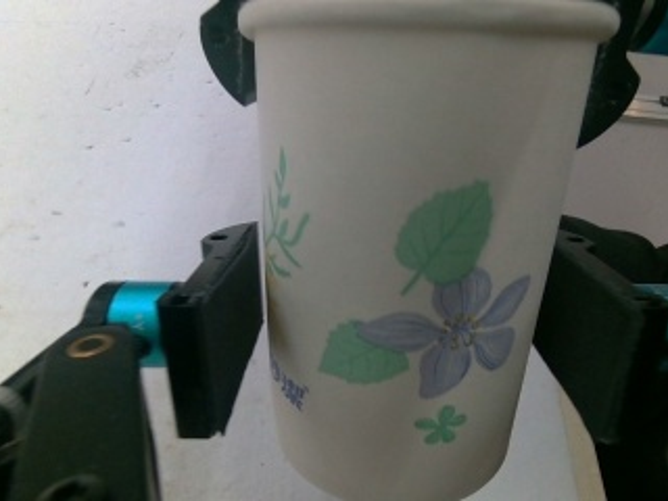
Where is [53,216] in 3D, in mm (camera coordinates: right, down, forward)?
(-134, -16, 219)

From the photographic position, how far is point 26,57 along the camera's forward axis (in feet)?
0.919

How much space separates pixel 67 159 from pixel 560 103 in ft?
0.804

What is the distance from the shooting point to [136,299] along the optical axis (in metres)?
0.076

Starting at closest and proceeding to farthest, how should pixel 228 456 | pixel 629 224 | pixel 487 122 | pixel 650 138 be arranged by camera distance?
pixel 487 122 → pixel 228 456 → pixel 629 224 → pixel 650 138

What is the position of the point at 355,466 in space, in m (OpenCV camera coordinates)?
(0.004, 0.041, 0.086)

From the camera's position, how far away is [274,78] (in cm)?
6.6

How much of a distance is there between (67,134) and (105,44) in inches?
3.06

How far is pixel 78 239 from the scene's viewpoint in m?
0.212

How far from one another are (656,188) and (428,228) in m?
1.108

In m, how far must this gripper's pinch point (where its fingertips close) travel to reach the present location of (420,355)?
0.041

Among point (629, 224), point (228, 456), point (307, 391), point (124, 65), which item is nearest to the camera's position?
point (307, 391)

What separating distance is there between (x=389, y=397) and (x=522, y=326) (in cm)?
2.7

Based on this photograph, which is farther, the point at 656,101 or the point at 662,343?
the point at 656,101

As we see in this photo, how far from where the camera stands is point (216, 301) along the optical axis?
7.8cm

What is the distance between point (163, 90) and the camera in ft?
0.864

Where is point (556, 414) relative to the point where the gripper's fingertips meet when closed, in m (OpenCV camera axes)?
(0.070, 0.056, 0.056)

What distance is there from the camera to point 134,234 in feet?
0.697

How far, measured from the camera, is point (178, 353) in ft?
0.244

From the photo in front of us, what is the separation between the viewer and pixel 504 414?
86 millimetres

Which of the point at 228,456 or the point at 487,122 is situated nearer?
the point at 487,122

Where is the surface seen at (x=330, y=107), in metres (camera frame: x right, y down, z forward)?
(0.000, -0.019, 0.060)

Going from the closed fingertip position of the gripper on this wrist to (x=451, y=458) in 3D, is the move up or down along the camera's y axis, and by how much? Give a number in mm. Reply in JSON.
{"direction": "down", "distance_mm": 33}

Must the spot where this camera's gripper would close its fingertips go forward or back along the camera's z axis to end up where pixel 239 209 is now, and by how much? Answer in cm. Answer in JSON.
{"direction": "forward", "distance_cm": 10.7}

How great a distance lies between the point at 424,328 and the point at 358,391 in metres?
0.017

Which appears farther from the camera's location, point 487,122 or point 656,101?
point 656,101

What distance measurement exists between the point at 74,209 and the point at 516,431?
219mm
